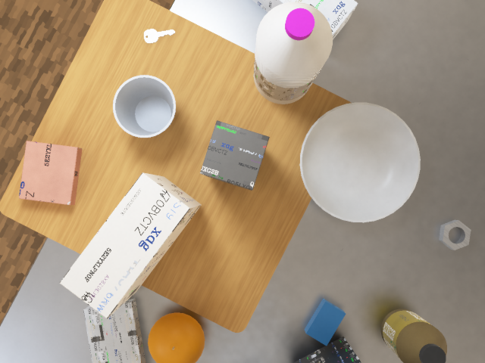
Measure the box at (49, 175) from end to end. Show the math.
Real size ≈ 8.4 cm
Edge pixels: (46, 201), (54, 144)
Apparent size = √((54 - 46)² + (201 - 144)²) = 58 px
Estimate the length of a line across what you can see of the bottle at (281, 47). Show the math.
Real size ≈ 8.4 cm
Edge pixels: (256, 32), (319, 71)
Apparent size = √((319 - 256)² + (71 - 32)²) = 74 px
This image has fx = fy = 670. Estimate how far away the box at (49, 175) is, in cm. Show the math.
Depth = focal length · real size / apparent size = 670 · 8.4 / 58 = 97.0 cm
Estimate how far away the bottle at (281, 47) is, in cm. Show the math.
Depth = focal length · real size / apparent size = 670 · 8.4 / 74 = 76.1 cm
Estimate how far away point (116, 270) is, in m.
0.786
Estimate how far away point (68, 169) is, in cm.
97.3
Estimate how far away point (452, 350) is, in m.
0.996
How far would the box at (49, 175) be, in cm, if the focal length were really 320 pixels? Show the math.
Depth = focal length · real size / apparent size = 320 · 8.4 / 58 = 46.3 cm
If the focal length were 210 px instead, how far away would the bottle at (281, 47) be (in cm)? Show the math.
Depth = focal length · real size / apparent size = 210 · 8.4 / 74 = 23.8 cm
